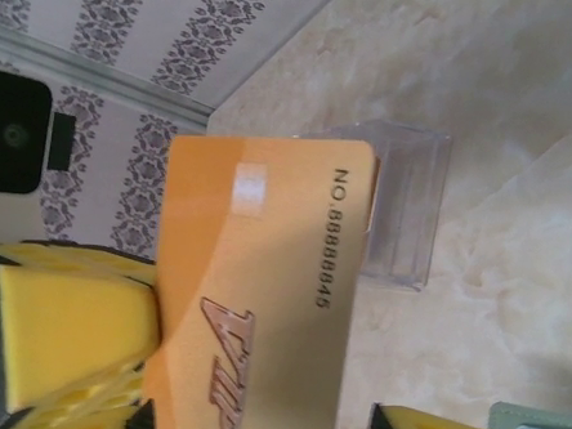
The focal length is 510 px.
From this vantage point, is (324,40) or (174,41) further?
(174,41)

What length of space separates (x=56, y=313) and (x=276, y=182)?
62 millimetres

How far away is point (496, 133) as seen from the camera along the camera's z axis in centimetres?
31.0

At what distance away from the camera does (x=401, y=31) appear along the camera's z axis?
429 millimetres

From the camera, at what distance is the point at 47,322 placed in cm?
11.5

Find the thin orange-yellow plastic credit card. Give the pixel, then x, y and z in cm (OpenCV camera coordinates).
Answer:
(258, 338), at (-0.6, 2.5, 10.1)

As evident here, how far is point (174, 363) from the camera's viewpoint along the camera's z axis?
0.114 metres

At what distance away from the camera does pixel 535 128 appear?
0.942ft

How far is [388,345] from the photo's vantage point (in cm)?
33.7

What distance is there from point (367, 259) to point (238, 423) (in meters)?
0.289

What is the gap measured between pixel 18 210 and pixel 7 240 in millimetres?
12

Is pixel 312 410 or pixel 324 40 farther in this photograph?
pixel 324 40

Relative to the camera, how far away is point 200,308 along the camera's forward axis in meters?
0.109

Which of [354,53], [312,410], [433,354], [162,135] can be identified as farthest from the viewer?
[162,135]

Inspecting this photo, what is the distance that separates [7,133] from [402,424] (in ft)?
0.530

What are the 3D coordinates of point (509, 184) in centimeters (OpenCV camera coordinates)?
(12.5, -1.6, 29.1)

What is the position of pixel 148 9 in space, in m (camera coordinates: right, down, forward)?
(-0.183, -0.272, 0.675)

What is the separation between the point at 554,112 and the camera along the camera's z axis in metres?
0.279
